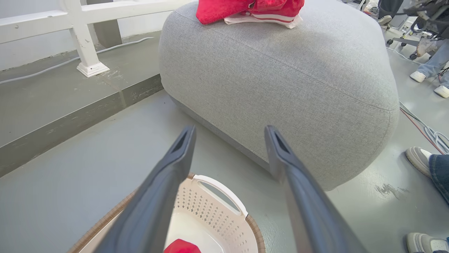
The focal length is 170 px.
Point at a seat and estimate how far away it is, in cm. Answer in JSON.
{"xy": [280, 88], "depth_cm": 30.3}
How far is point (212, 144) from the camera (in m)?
0.539
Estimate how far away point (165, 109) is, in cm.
60.1
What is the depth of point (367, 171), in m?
0.589
